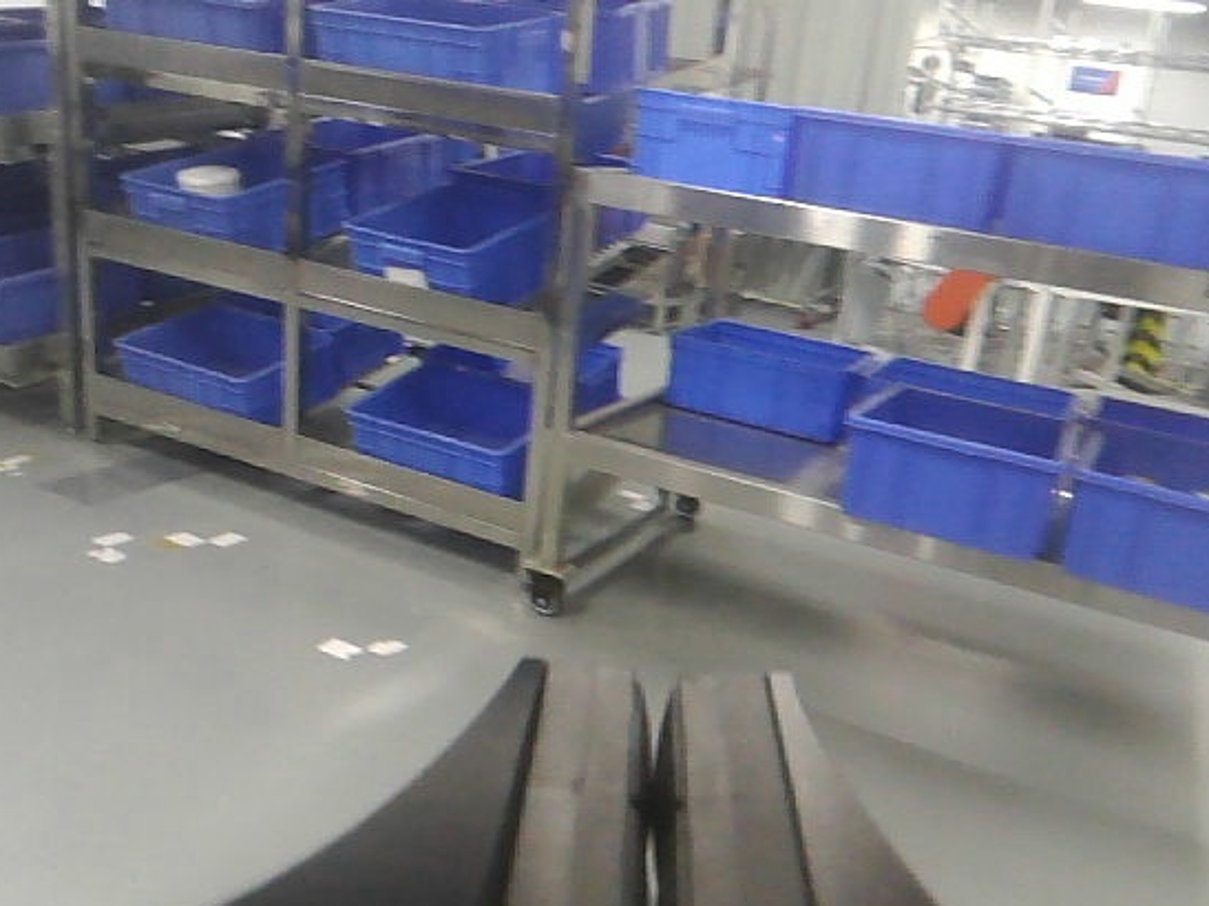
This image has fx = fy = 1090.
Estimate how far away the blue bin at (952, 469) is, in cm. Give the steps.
Physical span ≈ 32.4 cm
Endpoints: (850, 447), (1055, 492)
Span in the image = √((1055 − 850)² + (492 − 447)²) = 210 px
Depth = focal length × physical span / span in the image = 1090 × 32.4 / 210 = 168.2 cm
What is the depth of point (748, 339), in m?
2.412
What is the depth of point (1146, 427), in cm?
207.7
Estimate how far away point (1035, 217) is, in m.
1.720
